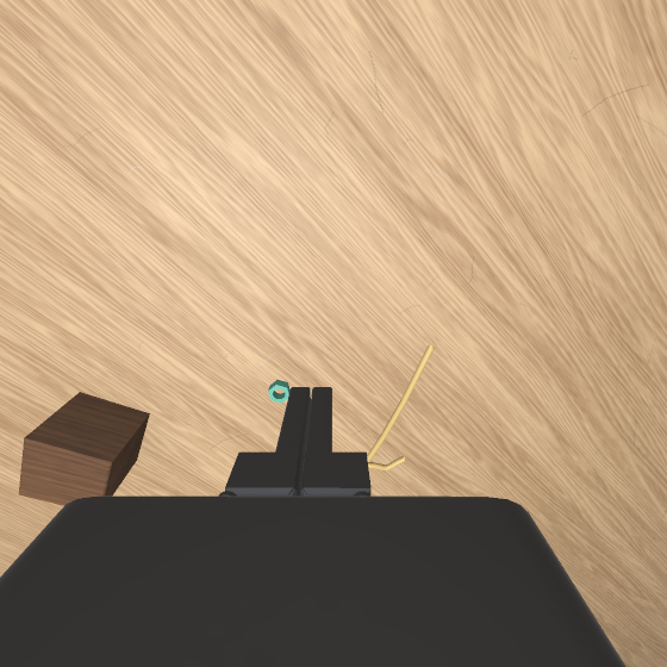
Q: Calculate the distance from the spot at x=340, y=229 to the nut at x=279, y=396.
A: Roughly 11.5 cm
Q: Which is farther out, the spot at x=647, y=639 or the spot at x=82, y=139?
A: The spot at x=647, y=639
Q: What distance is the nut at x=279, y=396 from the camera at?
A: Roughly 22.0 cm
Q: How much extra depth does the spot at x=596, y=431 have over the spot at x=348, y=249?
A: Roughly 6.0 cm
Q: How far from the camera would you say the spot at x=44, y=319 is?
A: Roughly 19.6 cm
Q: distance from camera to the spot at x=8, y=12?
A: Roughly 14.0 cm
